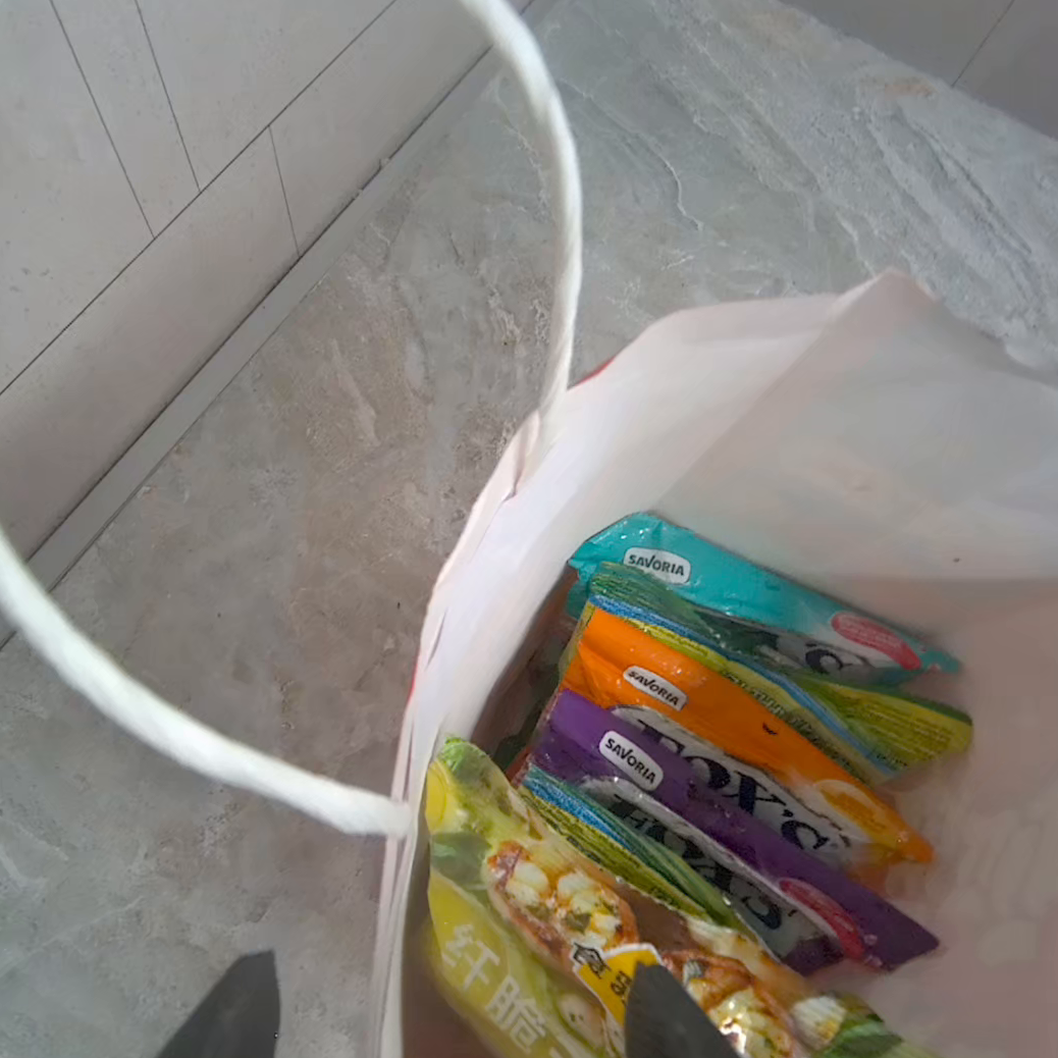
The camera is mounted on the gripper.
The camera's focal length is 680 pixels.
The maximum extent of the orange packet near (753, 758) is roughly five inches.
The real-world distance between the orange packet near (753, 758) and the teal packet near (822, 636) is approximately two inches.
